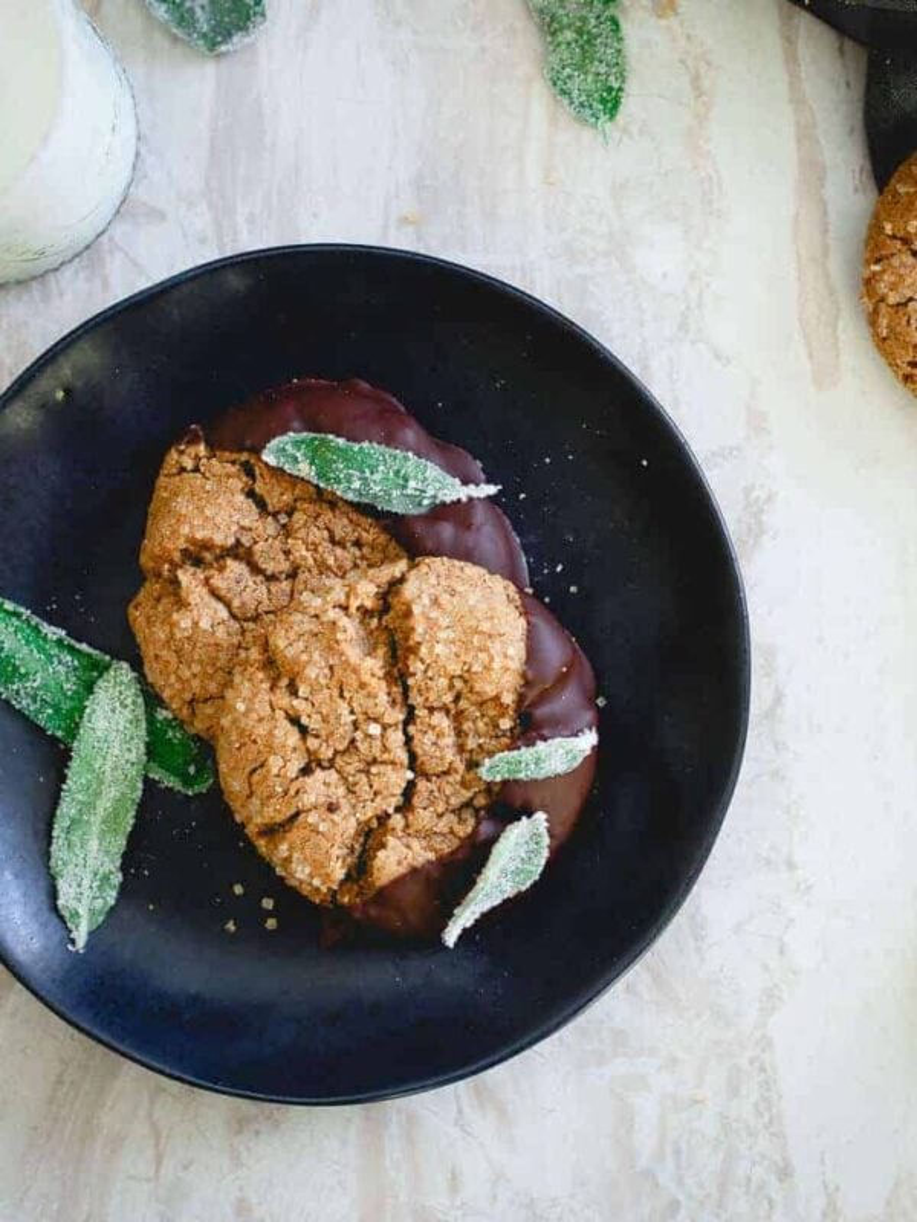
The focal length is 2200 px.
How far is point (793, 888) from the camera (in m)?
0.46
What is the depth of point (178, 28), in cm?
45.3
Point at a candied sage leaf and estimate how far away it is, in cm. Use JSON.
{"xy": [100, 802], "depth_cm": 43.5}
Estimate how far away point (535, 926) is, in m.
0.44
